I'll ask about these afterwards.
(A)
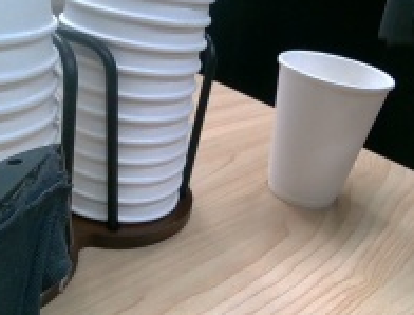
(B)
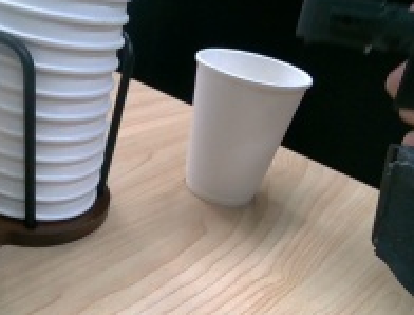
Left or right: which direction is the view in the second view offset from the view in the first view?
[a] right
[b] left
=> [a]
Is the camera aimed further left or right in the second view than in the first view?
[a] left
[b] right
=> [b]
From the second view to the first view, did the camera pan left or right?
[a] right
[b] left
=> [b]
